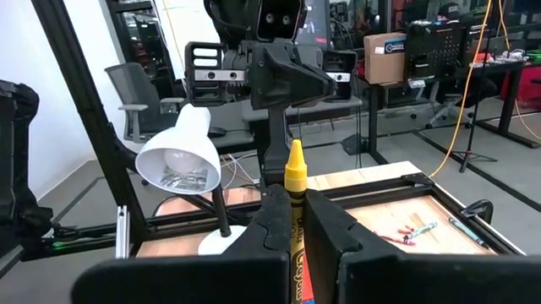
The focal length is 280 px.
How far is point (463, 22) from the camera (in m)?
1.980
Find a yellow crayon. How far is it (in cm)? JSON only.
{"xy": [296, 182], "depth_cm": 10.0}
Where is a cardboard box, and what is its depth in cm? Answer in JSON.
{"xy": [384, 45], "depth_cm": 212.5}
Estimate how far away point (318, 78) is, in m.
0.208
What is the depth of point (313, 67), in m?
0.239
